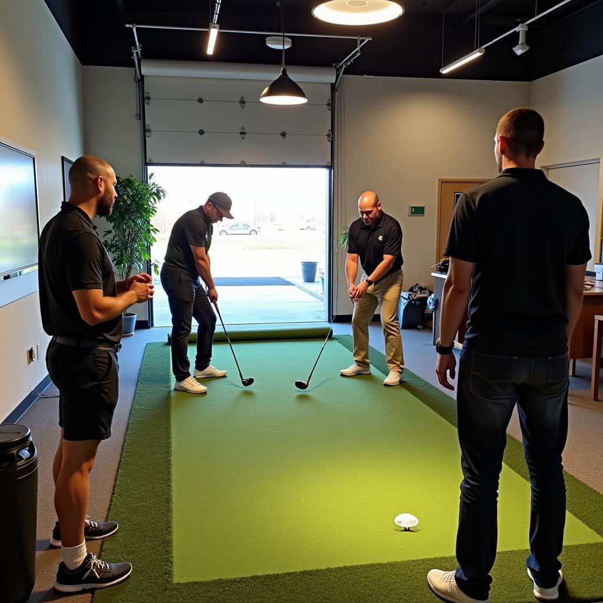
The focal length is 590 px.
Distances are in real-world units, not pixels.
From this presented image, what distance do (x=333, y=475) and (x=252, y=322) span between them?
5.39 m

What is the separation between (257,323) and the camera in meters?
8.52

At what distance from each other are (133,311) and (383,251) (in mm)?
4328

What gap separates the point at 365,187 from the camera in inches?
339

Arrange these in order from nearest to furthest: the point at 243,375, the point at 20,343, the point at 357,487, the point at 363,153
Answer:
the point at 357,487 < the point at 20,343 < the point at 243,375 < the point at 363,153

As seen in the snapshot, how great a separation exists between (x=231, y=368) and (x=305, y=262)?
699 cm

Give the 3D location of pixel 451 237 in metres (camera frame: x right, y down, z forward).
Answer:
(0.51, -0.22, 2.04)

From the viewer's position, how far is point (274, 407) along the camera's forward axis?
455 centimetres

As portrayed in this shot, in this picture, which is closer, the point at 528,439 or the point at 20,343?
the point at 528,439

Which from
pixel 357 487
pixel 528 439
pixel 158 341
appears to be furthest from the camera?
pixel 158 341

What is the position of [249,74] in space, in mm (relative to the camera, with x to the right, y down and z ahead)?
(-702, -3056, 7988)

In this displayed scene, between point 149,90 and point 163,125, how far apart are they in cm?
48

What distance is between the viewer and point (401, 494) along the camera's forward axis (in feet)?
10.2

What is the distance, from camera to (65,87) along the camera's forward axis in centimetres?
655

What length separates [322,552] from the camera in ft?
8.36

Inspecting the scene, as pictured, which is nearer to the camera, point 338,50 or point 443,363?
point 443,363

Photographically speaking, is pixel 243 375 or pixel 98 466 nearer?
pixel 98 466

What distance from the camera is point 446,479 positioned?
130 inches

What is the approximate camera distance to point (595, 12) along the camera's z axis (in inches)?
295

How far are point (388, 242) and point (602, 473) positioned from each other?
8.07 feet

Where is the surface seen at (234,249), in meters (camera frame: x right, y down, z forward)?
(-1.29, -0.99, 11.33)

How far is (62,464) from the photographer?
229 centimetres

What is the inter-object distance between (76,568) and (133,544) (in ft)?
1.10
